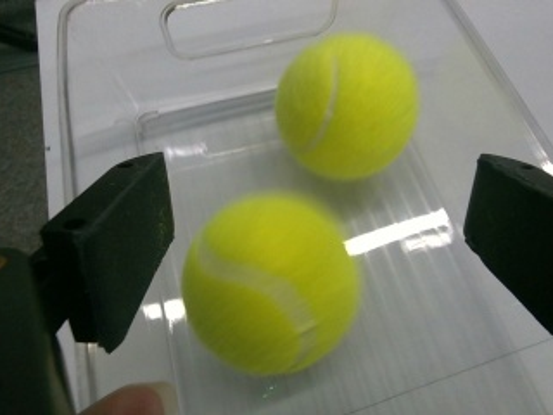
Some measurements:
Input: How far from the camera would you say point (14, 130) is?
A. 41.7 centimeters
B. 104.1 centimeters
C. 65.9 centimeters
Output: B. 104.1 centimeters
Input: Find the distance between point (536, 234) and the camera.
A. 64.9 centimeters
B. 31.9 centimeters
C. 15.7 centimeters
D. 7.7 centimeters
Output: D. 7.7 centimeters
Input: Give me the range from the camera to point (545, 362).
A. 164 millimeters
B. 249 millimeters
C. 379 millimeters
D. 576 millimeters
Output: A. 164 millimeters
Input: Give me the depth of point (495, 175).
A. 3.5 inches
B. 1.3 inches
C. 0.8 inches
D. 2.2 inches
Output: A. 3.5 inches
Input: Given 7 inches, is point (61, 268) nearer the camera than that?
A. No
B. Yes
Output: B. Yes
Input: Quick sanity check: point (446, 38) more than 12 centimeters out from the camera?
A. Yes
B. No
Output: A. Yes
